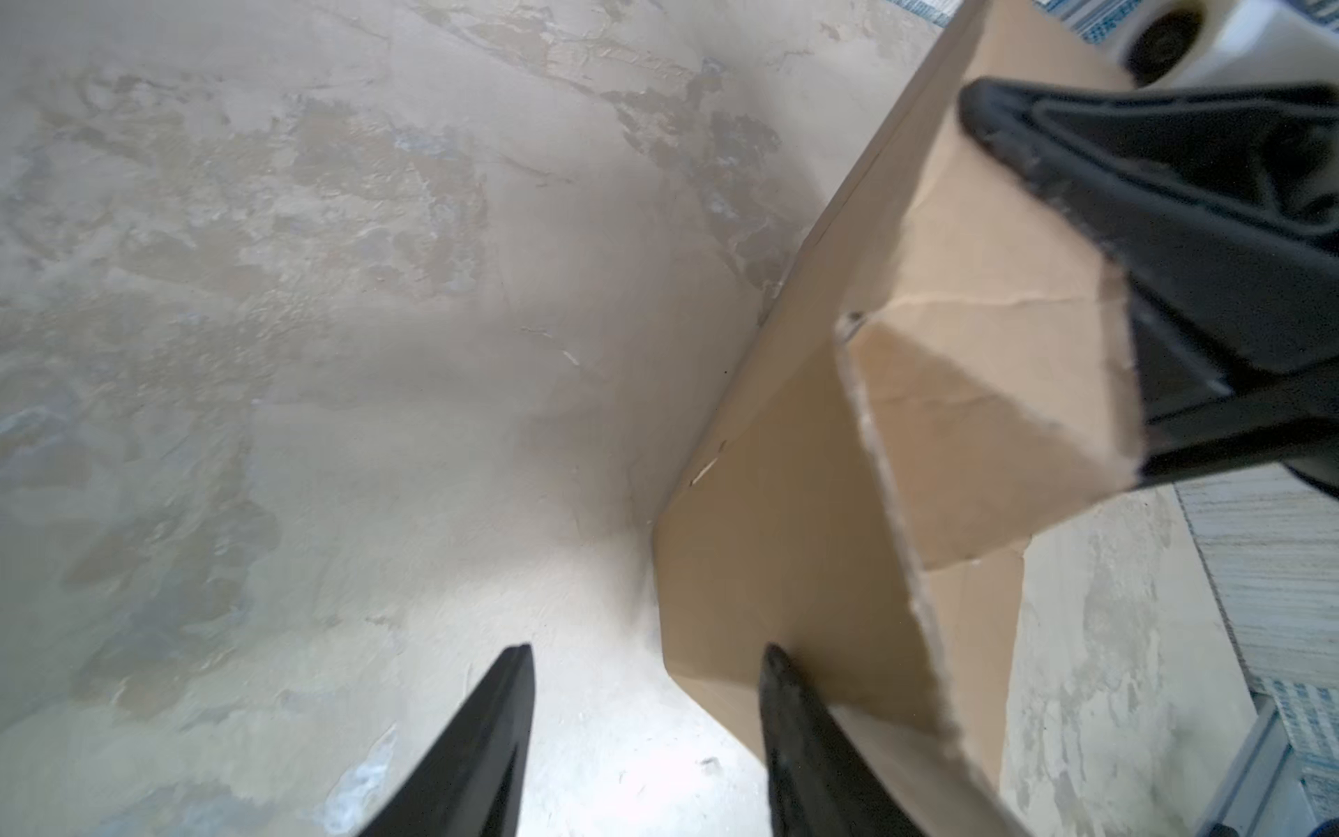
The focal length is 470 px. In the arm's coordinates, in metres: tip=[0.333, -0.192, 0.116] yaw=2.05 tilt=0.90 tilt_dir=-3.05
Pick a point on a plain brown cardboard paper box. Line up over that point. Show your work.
Plain brown cardboard paper box: pixel (927, 416)
Going straight down, the gripper lands at: (524, 631)
Error right in the picture ≈ 0.029 m
Error up in the picture ≈ 0.040 m
Picture right, in the arm's axes = (cos(yaw), sin(yaw)) = (cos(2.05), sin(2.05)) = (-0.461, 0.887)
Picture up, in the arm's axes = (-sin(yaw), cos(yaw)) = (-0.887, -0.461)
Move = error right × picture right + error up × picture up = 0.029 × (-0.461, 0.887) + 0.040 × (-0.887, -0.461) = (-0.049, 0.007) m
Target = tip + move = (0.333, -0.192) + (-0.049, 0.007) = (0.284, -0.185) m
Distance to move = √((-0.049)² + 0.007²) = 0.049 m
Lined up already (within 0.02 m)? 0.049 ≥ 0.02, so no
